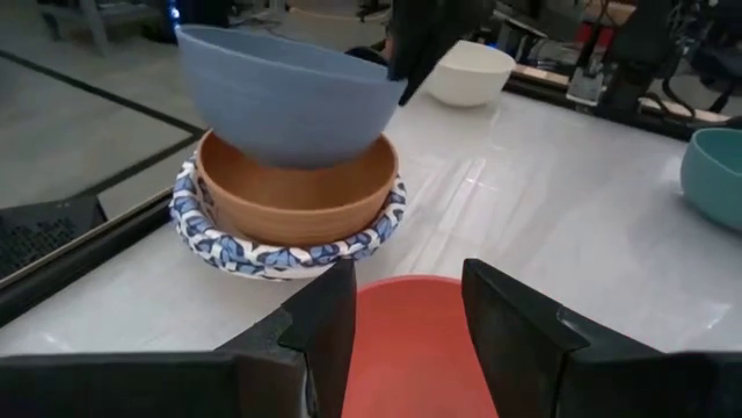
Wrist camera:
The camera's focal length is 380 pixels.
how far to strafe and how far to raise or lower to aim at the blue bowl at <284, 102>
A. 62 mm to the left, then 40 mm down
B. 62 mm to the right, then 40 mm up
C. 62 mm to the right, then 40 mm down
D. 62 mm to the left, then 40 mm up

D. 62 mm to the left, then 40 mm up

Along the direction of approach, how far does the blue bowl at <284, 102> lie ahead of the tips?
A. 124 mm
B. 57 mm
C. 84 mm
D. 184 mm

A. 124 mm

